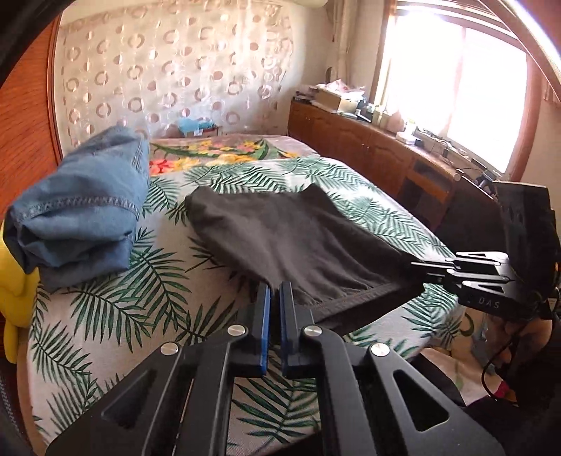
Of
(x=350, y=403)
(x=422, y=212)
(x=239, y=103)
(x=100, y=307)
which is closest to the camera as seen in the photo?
(x=350, y=403)

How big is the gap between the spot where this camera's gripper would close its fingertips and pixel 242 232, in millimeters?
69

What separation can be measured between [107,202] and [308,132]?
2.012 meters

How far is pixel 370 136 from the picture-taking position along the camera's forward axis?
1351mm

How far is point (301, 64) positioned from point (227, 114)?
942 millimetres

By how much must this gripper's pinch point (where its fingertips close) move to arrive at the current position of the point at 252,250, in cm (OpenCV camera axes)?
(-1.7, -2.4, 3.6)

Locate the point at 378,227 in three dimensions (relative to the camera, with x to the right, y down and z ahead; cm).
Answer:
(18.2, -1.6, 35.2)

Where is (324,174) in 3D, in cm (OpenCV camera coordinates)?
(11.4, -14.4, 47.8)

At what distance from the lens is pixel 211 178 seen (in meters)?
0.401

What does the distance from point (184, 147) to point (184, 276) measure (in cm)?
119.1

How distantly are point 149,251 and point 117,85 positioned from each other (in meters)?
1.978

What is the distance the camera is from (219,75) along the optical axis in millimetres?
1520

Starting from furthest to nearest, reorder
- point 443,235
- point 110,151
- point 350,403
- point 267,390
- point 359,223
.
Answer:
1. point 443,235
2. point 359,223
3. point 110,151
4. point 267,390
5. point 350,403

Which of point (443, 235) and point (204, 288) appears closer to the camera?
point (204, 288)

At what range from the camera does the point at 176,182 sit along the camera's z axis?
0.378 meters

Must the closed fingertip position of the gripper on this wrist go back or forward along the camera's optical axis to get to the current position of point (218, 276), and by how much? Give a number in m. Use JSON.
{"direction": "forward", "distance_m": 0.105}

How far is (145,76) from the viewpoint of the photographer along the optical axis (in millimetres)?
1221

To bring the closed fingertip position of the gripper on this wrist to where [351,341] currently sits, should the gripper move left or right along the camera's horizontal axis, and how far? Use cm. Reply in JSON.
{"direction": "right", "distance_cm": 7.8}

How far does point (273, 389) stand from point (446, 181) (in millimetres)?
1366

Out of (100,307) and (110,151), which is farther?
(110,151)

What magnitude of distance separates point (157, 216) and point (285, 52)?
2.186m

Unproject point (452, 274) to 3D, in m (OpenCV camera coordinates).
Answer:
(0.155, 0.033, 0.140)

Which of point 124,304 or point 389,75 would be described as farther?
point 389,75

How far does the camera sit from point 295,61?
1.650 metres

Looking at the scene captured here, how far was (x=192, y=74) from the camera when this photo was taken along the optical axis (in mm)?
1417

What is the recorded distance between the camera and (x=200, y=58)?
1340 millimetres

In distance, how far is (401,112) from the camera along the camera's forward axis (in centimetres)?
127.5
